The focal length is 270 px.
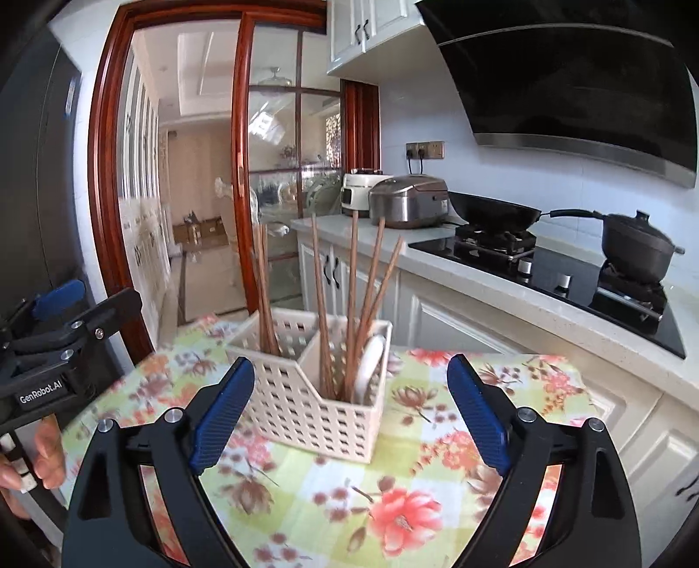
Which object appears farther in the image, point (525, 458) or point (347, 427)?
point (347, 427)

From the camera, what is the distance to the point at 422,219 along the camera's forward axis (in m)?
1.027

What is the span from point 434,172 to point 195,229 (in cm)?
511.2

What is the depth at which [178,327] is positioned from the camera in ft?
6.131

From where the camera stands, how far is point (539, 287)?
18.28 inches

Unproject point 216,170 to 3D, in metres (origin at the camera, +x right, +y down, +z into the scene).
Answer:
(-2.853, -2.503, 4.805)

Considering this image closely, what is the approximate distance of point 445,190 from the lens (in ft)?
3.368

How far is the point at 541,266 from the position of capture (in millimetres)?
597

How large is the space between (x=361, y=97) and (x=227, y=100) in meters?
3.638

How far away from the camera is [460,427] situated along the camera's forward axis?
0.980ft

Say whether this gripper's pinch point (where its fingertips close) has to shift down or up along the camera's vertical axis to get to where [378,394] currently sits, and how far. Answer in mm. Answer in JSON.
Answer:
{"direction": "down", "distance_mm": 59}

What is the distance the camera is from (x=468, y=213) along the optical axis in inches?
28.25

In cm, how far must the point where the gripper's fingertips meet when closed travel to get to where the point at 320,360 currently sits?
15.3

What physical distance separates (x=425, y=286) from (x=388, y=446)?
466mm

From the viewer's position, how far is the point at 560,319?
368 mm

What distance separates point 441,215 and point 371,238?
0.373m

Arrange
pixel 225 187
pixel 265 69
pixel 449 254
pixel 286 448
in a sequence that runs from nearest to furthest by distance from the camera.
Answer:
pixel 286 448, pixel 449 254, pixel 265 69, pixel 225 187

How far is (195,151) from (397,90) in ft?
16.274

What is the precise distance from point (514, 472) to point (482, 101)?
106.9 centimetres

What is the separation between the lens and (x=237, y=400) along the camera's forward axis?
9.9 cm

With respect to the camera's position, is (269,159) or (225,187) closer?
(269,159)

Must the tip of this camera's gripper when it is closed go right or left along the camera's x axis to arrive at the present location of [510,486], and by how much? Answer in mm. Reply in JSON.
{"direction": "right", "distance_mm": 40}

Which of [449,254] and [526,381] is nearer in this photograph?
[526,381]

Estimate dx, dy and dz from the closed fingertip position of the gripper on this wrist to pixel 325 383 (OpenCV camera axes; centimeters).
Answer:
(-2.9, 6.4, 14.5)

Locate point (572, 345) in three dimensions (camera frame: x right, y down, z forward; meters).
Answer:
(0.400, 0.103, 0.359)

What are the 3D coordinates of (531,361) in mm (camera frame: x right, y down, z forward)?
(326, 132, 396)

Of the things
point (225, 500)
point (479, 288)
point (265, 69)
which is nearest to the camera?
point (225, 500)
